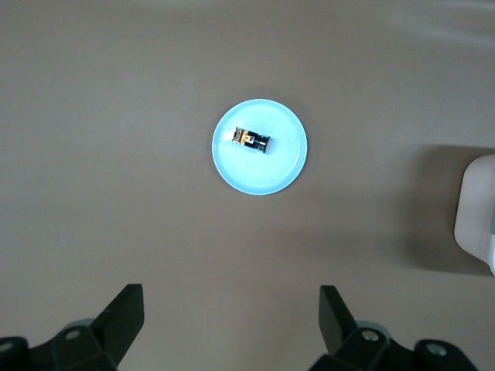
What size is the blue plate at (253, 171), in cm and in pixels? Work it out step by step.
Real size: about 18.5 cm
Edges: (259, 99), (259, 194)
Size in the image = 194 - 99 = 95 px
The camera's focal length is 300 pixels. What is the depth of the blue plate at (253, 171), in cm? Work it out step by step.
Distance from the camera = focal length * real size / size in the image = 300 * 18.5 / 95 = 58.4 cm
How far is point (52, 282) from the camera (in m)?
0.651
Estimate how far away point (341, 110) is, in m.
0.588
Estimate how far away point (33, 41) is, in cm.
59.7
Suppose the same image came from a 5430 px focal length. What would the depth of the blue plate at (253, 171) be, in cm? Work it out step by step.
Distance from the camera = focal length * real size / size in the image = 5430 * 18.5 / 95 = 1057.4 cm
